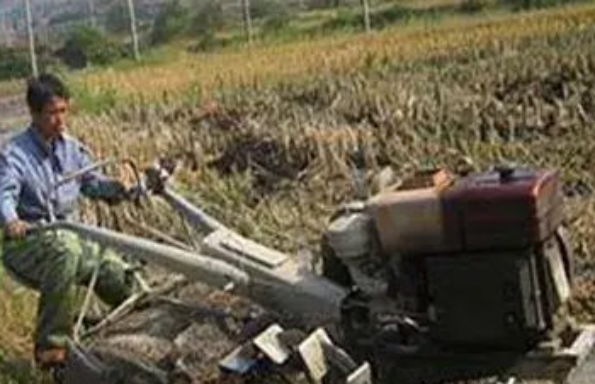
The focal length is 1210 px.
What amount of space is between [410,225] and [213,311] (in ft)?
4.29

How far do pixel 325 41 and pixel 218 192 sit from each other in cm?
2252

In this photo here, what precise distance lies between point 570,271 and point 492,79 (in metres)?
13.7

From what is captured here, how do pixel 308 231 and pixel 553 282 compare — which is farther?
pixel 308 231

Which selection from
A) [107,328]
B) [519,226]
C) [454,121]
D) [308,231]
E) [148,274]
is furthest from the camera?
[454,121]

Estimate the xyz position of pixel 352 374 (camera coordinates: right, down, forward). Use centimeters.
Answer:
(21, 69, 453)

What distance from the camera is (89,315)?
603 centimetres

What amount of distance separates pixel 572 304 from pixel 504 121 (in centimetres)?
737

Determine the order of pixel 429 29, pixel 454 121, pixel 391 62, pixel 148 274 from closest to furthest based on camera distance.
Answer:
pixel 148 274, pixel 454 121, pixel 391 62, pixel 429 29

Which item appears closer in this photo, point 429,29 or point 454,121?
point 454,121

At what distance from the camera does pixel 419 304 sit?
15.4ft

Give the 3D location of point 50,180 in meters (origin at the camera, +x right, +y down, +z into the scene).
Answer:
(-1.28, -0.06, 6.26)

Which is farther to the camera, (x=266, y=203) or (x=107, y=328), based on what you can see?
(x=266, y=203)

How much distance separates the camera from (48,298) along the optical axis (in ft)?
19.2

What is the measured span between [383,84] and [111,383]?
45.6 feet

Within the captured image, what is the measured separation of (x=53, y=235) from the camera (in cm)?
592

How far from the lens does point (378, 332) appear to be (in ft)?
16.0

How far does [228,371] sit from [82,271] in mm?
1393

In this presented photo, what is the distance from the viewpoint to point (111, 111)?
70.9 ft

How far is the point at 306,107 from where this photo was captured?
59.7ft

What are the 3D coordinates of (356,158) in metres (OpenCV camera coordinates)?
(0.65, -0.37, 13.36)

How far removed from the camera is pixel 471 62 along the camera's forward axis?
21.8 meters

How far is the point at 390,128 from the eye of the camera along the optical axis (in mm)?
14638
